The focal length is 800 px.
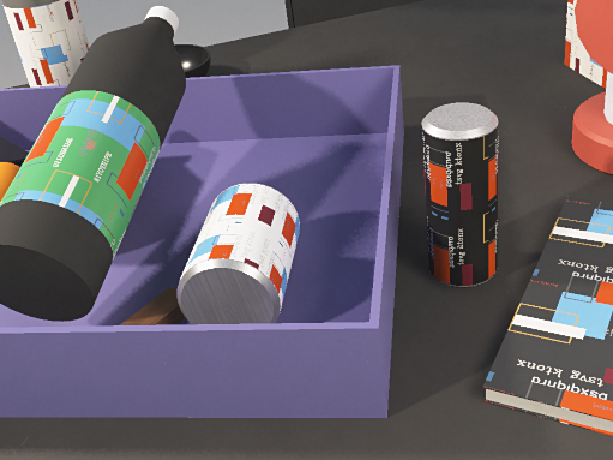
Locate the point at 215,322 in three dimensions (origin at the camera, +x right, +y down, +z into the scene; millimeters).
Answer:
(-65, 66, 573)

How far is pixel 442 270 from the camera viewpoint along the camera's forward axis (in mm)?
605

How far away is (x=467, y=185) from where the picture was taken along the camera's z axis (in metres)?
0.555

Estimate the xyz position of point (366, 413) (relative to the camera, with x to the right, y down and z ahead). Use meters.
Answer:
(0.038, 0.117, 0.510)

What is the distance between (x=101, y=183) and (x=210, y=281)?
0.358 ft

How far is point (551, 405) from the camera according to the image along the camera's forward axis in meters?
0.485

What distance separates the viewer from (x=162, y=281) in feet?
2.168

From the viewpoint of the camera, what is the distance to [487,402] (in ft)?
1.671

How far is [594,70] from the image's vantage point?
2.875 feet

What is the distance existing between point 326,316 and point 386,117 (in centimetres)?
29.9

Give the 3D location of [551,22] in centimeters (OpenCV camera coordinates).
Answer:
(32.7, -27.7, 105.3)

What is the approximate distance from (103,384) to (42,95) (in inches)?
17.47

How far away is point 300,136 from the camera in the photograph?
2.791 feet

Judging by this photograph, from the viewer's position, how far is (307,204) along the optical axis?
28.89 inches

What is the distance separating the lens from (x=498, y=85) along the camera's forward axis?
90.6cm
